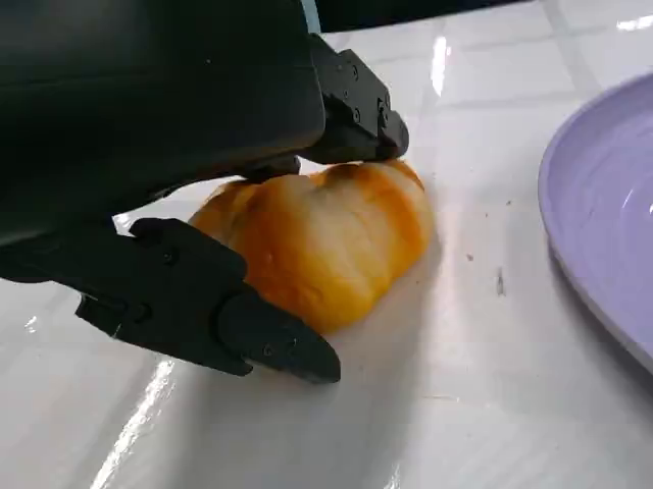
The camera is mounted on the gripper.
Measure how far the bread located at (327, 245) and the point at (440, 471) are from each other. [cm] Leave out the unit.
7.3
What depth does the camera see the bread located at (327, 245) at, in cm? Leave out the unit.
13.0
Next, the distance between the point at (211, 382) and the point at (342, 209). [cm] Leave out the unit.
8.1
Quick one: depth of the point at (498, 388), in cm? Leave out the unit.
12.2
Please determine how far apart the point at (530, 454) and the point at (636, 35) are. [cm] Leave out the unit.
28.6
Measured from the camera, is the point at (530, 454) farther than the point at (342, 209)? Write 1 for yes and 0 for no.
0
What's the depth to the point at (211, 382), in cm? Leave out the unit.
14.9
